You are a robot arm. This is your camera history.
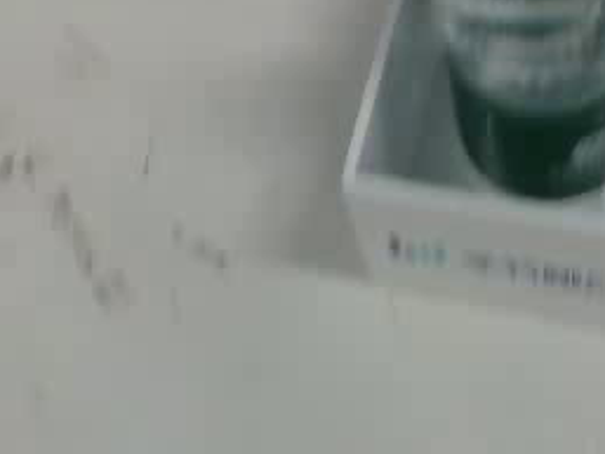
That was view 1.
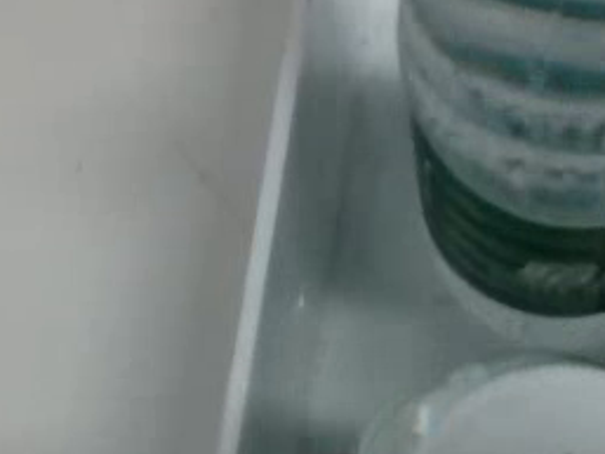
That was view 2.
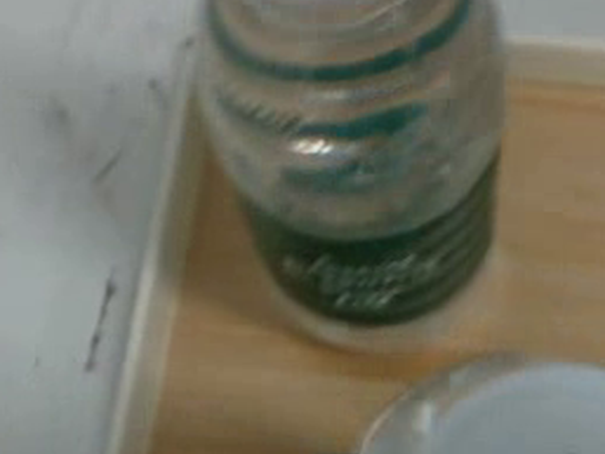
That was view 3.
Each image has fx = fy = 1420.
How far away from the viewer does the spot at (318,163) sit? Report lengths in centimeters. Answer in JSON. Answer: {"answer_cm": 28}
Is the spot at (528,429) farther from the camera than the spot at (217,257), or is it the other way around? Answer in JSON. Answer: {"answer": "spot at (217,257)"}
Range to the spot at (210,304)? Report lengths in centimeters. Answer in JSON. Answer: {"answer_cm": 40}
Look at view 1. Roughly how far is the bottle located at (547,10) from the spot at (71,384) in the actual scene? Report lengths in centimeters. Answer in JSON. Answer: {"answer_cm": 21}
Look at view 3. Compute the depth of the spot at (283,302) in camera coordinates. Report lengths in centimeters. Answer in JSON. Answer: {"answer_cm": 37}
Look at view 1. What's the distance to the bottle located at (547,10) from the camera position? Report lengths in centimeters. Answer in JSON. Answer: {"answer_cm": 36}
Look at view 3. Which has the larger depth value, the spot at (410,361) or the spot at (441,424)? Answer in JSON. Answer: {"answer": "spot at (410,361)"}
